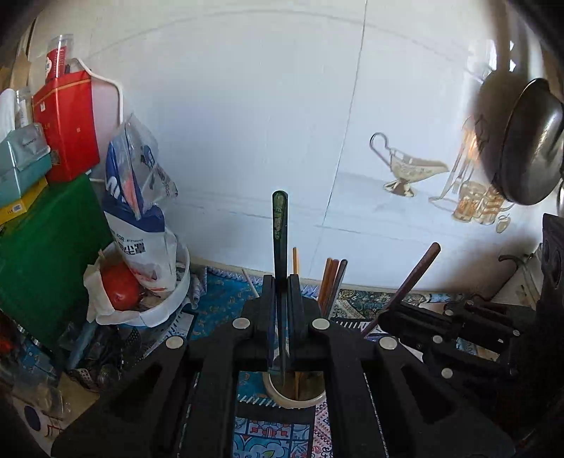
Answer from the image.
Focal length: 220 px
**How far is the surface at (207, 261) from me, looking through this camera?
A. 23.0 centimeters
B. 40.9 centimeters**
B.

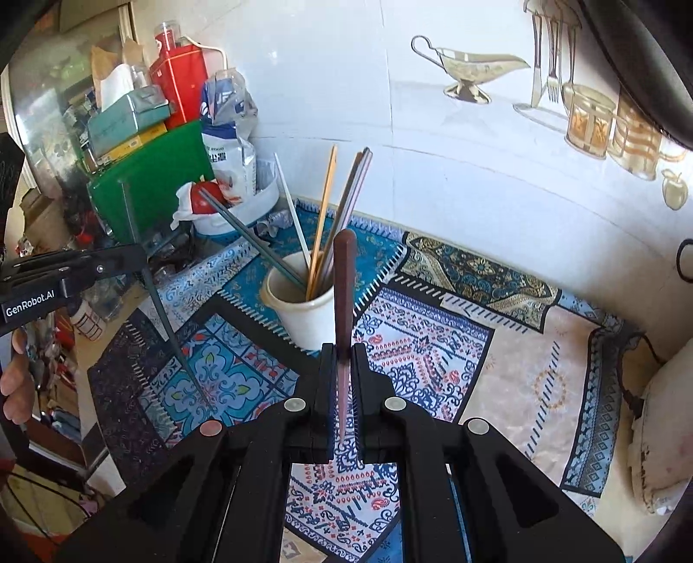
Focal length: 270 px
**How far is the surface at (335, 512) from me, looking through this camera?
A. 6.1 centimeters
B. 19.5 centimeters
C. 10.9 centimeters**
B.

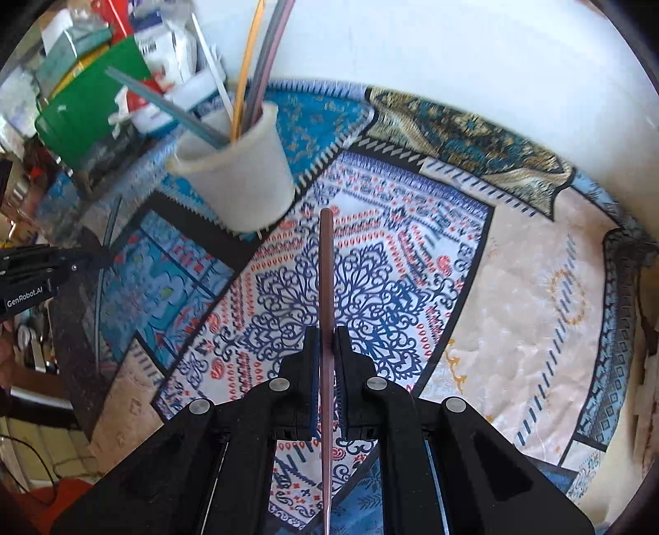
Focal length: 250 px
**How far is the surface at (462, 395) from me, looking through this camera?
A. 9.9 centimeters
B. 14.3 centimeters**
B.

